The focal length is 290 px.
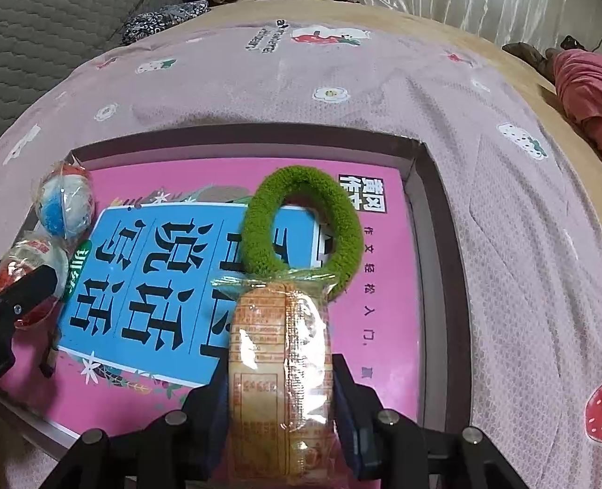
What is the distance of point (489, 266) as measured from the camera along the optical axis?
15.3 centimetres

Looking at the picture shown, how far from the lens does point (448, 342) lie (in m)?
0.123

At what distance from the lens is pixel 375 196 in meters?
0.183

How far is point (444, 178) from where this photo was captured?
7.79 inches

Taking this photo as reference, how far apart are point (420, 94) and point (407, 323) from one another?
27.0 centimetres

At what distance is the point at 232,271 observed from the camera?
0.510 feet

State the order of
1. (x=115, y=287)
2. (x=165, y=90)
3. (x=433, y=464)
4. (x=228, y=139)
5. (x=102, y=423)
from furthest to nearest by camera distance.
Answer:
(x=165, y=90) > (x=228, y=139) > (x=115, y=287) > (x=102, y=423) > (x=433, y=464)

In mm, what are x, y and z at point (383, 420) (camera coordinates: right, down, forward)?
(25, 50, 70)

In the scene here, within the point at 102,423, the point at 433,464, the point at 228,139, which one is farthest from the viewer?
the point at 228,139

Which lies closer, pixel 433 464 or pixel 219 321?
pixel 433 464

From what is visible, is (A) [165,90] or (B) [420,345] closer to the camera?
(B) [420,345]

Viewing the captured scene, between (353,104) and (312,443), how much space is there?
27.6 cm

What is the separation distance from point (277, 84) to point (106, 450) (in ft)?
1.103

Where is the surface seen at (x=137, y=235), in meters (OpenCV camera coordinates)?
(-0.110, -0.009, 0.173)

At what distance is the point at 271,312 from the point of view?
4.40 inches

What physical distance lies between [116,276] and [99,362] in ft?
0.183

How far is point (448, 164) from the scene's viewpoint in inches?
8.18

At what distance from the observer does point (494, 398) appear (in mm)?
109

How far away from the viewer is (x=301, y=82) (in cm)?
29.1

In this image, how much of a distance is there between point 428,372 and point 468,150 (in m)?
0.197

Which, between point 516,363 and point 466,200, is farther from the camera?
point 466,200

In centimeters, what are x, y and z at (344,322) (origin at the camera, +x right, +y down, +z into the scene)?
(2.1, 3.8, 13.7)

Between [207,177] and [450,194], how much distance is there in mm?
175
